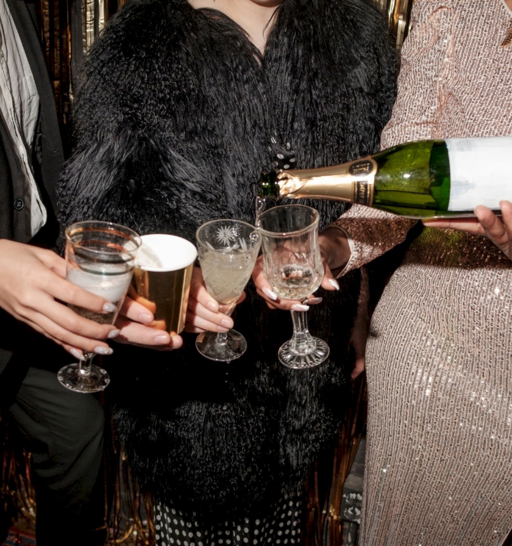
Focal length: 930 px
**From the camera, how far is the glass base at (82, 379) in mm?**
1005

**Can you see whether the champagne flute at (98, 278) or the point at (278, 436) is farther from the camera?**
point at (278, 436)

**How far is the gold bottle neck foil from where the picture was taken in mm?**
1002

**Please report the distance between the lens and the point at (357, 347). In mm, please.**
1348

**I want to know how far the point at (357, 347) is from the champagne flute at (98, 278). In mm, please.**
551

**Tell me if the point at (188, 33) is beyond 3000 mm from the camera. Answer yes or no.**
no

**What's the camera depth reading for the point at (489, 253) in mm?**
1092

